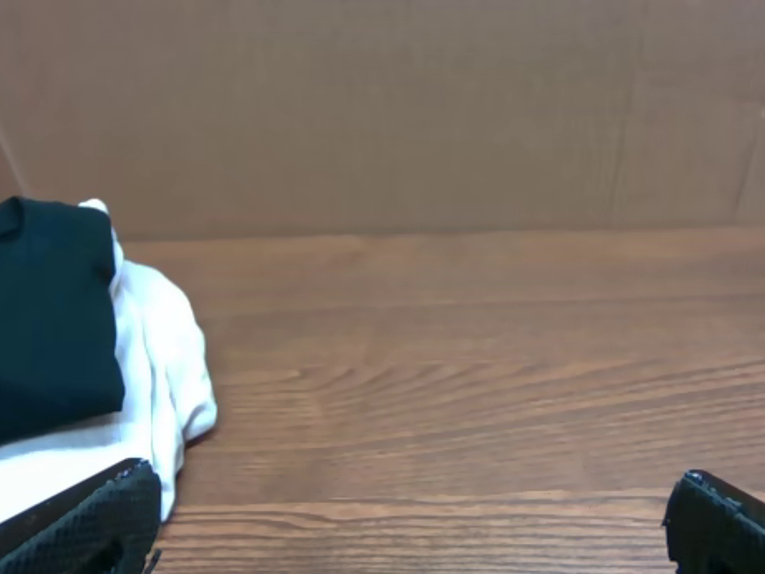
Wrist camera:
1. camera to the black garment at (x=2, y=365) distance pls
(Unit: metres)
0.247 m
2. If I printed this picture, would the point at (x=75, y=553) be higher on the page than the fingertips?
No
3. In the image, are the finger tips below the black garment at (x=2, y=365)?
Yes
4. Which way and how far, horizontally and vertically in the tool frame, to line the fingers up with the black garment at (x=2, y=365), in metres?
Left 0.192 m, down 0.064 m
